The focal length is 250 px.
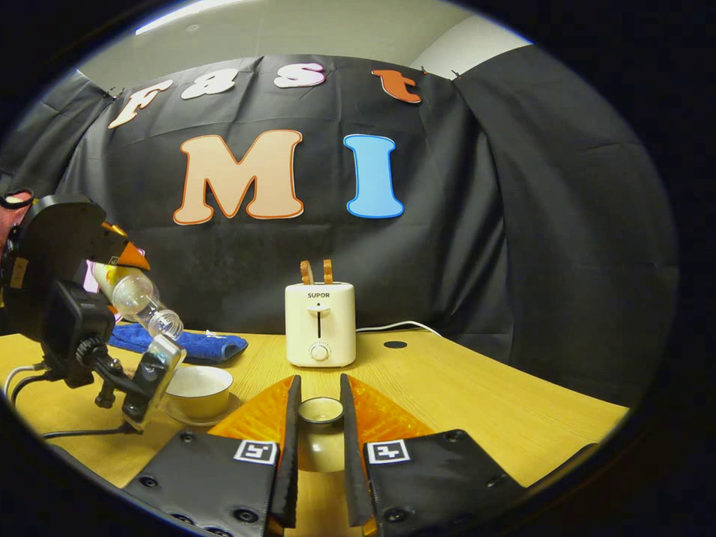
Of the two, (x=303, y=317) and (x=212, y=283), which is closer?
(x=303, y=317)

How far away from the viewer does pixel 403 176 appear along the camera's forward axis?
0.752 meters

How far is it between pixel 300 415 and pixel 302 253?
61.2 centimetres

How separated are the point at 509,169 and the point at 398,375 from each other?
2.536ft

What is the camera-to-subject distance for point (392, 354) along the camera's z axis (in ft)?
1.660

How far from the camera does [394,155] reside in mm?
746

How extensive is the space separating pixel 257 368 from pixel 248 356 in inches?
3.28

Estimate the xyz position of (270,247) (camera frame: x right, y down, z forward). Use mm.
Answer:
(-252, -71, 659)

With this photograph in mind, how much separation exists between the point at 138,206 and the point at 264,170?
19.01 inches

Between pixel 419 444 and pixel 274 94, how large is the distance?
41.75 inches

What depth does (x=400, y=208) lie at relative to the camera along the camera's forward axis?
0.740 meters

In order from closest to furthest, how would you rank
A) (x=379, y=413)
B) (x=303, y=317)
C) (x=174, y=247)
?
(x=379, y=413), (x=303, y=317), (x=174, y=247)

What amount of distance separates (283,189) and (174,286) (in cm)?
49.5

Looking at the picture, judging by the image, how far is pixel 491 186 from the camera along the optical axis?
66.9 centimetres

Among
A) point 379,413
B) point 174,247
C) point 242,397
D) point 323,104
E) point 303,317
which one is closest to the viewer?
point 379,413

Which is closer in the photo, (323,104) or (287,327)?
(287,327)

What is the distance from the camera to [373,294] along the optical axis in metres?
0.711

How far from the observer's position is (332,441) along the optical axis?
8.7 centimetres

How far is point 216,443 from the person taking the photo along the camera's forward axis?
2.09 inches

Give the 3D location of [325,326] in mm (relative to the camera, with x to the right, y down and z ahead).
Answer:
(-56, 116, 411)

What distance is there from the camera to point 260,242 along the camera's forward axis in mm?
650

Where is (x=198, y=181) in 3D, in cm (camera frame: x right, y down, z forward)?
(-48.7, -31.9, 58.5)

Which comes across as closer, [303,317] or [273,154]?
[303,317]
